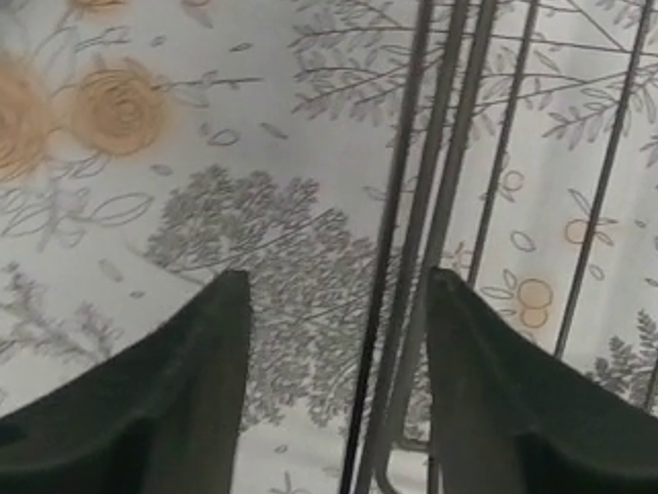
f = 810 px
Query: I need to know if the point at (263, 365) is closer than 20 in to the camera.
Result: Yes.
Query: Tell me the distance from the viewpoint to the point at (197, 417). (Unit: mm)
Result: 96 mm.
